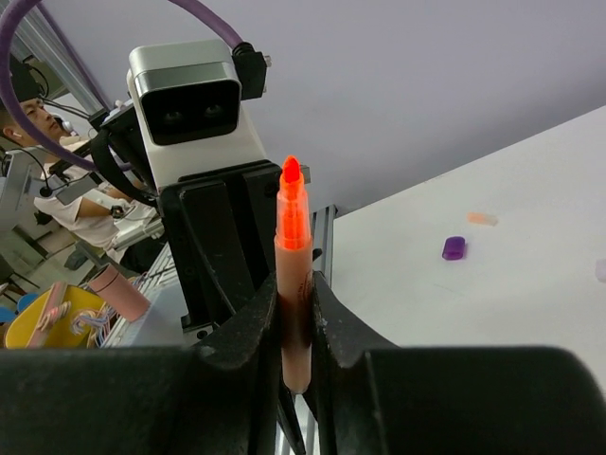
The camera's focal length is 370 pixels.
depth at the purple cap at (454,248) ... 19.3 inches
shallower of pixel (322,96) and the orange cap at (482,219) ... the orange cap at (482,219)
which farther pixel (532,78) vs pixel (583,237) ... pixel (532,78)
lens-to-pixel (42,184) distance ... 30.9 inches
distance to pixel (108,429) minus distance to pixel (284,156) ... -27.7 inches
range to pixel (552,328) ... 13.9 inches
